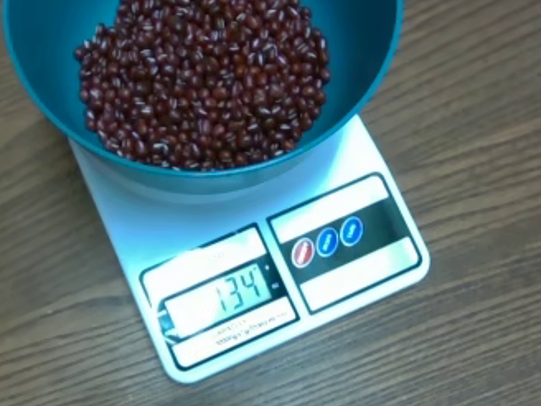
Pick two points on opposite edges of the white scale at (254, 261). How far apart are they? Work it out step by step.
True size ≈ 15.1 cm
Edge pixels: (123, 266), (381, 158)
Size in pixels = sqrt((381 - 123)^2 + (266 - 158)^2) = 280 px
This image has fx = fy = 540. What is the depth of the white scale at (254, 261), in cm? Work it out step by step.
Distance = focal length * true size / size in pixels = 540 * 15.1 / 280 = 29.1 cm
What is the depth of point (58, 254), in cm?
30.3
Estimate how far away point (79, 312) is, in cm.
29.5
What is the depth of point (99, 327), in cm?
29.3
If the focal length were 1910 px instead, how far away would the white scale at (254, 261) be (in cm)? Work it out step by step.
Distance = focal length * true size / size in pixels = 1910 * 15.1 / 280 = 103.0 cm
